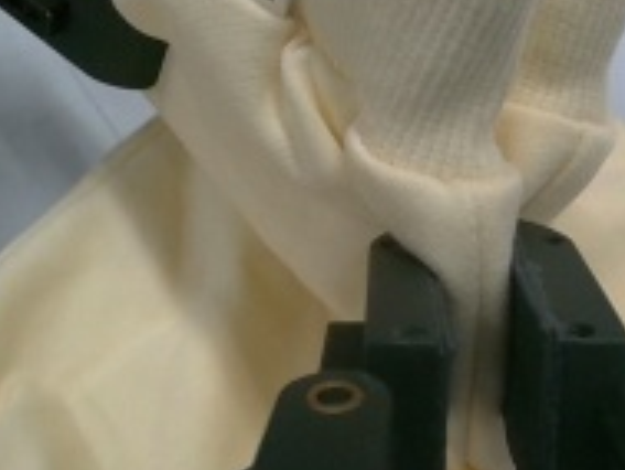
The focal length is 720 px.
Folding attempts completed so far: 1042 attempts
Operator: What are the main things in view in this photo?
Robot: Cream fabric, dark gripper parts and a pale bluish-grey background
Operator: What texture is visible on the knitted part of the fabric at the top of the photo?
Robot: Fine parallel ribbing
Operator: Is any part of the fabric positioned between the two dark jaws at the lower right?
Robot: Yes, it is.
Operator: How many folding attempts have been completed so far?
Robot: 1042 attempts
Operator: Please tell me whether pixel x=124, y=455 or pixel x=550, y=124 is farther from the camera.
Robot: pixel x=124, y=455
